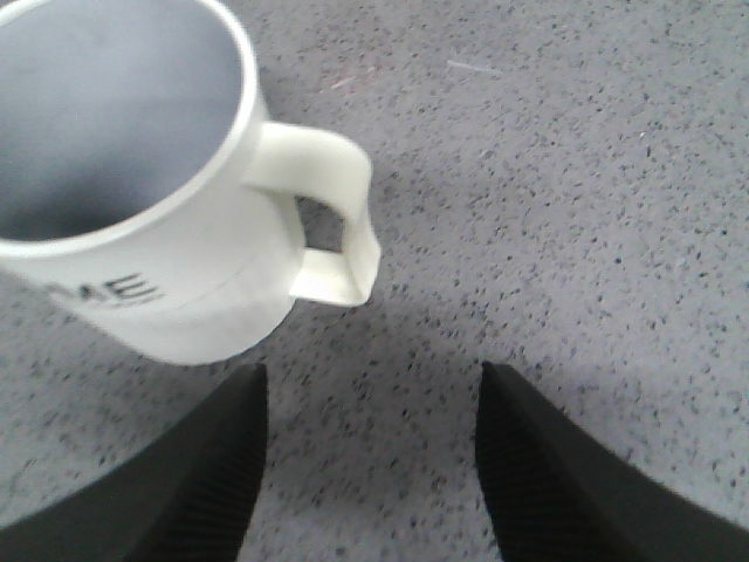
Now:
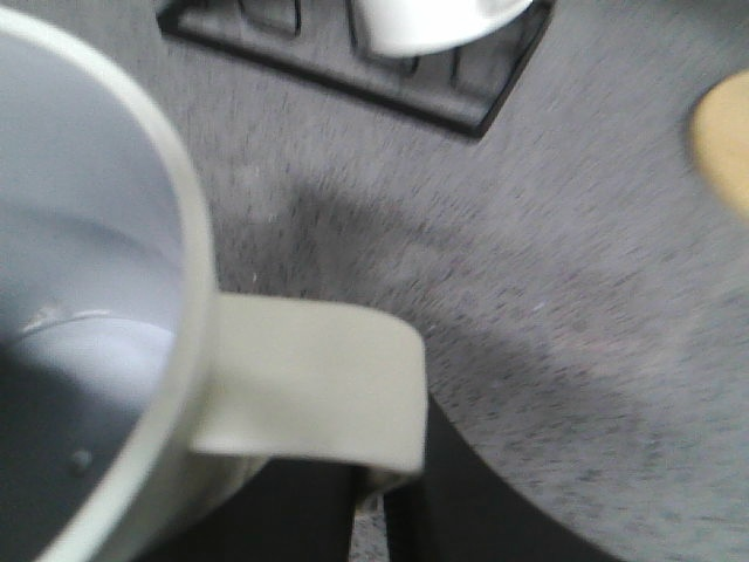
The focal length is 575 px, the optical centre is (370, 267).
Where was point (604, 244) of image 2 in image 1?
out of view
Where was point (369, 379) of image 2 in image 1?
moved
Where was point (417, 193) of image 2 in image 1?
out of view
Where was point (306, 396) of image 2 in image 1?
moved
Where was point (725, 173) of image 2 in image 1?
out of view
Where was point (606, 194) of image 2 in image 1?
out of view
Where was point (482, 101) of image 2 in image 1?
out of view
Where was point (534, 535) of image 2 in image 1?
on the gripper
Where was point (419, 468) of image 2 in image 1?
on the gripper
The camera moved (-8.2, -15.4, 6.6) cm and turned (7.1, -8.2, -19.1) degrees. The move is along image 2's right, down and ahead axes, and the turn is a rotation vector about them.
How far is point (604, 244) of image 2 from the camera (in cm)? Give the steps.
In image 1: out of view, so can't triangulate
Depth by eye: about 27.7 cm
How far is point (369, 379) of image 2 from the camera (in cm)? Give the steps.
In image 1: it moved, so can't triangulate
Depth by eye: about 8.5 cm
